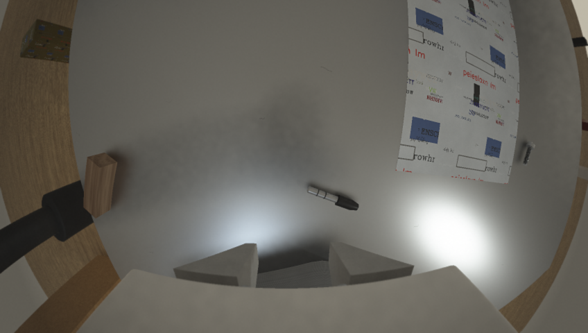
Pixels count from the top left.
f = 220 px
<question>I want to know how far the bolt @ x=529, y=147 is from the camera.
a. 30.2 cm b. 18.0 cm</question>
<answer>b.</answer>
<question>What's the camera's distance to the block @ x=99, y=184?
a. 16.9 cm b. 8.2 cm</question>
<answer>a.</answer>
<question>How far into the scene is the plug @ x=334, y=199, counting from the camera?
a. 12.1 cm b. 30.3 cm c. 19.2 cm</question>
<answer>c.</answer>
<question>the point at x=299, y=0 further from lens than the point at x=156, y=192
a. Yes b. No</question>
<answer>b.</answer>
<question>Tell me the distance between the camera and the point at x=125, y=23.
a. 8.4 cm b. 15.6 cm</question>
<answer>b.</answer>
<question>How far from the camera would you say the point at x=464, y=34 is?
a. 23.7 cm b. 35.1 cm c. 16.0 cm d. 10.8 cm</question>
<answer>c.</answer>
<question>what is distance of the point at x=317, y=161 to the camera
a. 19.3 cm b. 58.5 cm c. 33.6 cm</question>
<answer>a.</answer>
